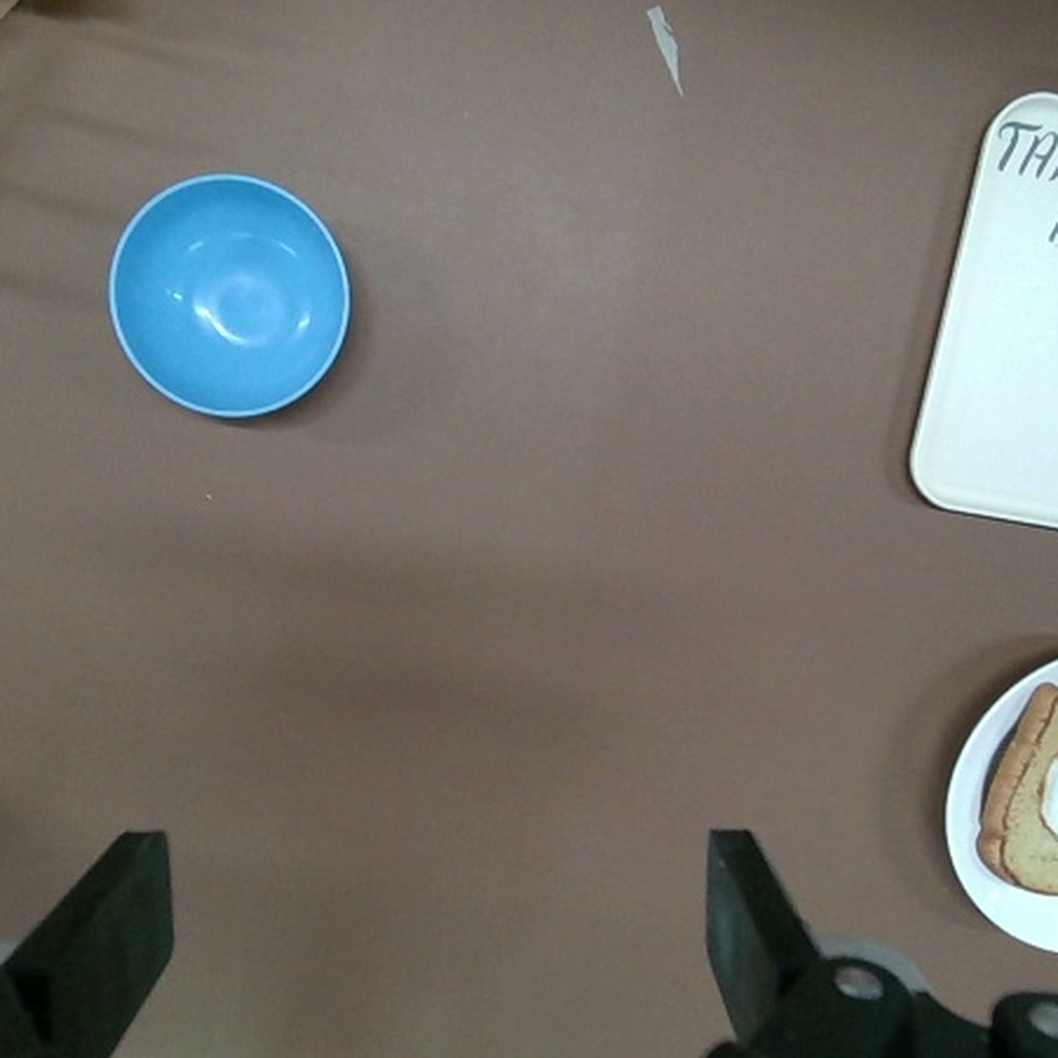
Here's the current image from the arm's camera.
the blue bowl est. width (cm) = 13.4
